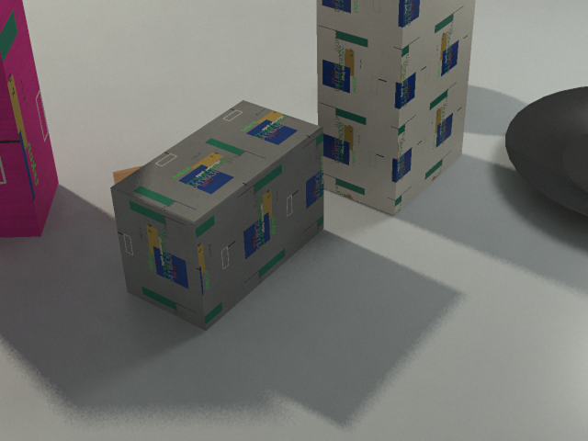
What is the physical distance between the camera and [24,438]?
1.637 feet

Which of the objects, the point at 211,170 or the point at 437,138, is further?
the point at 437,138

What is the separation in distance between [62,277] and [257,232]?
13.0cm

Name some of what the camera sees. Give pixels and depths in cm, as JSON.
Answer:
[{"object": "box", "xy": [220, 211], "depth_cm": 53.2}]

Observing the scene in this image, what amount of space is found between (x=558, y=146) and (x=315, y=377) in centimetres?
28.5

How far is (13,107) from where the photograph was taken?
0.58 metres

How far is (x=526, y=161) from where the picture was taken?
0.67 m

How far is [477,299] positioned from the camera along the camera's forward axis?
0.58 metres

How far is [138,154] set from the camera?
0.72 meters

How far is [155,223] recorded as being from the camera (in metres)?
0.54

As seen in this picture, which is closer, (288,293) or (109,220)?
(288,293)

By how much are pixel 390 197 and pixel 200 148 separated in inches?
5.45

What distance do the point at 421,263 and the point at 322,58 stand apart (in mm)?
144

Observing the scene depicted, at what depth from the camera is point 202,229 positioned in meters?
0.52

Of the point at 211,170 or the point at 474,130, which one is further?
the point at 474,130

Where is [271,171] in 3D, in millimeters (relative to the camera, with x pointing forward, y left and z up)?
(561, 13, 28)

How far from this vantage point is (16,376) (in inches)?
21.09

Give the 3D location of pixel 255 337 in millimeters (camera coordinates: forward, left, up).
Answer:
(556, 22, -67)
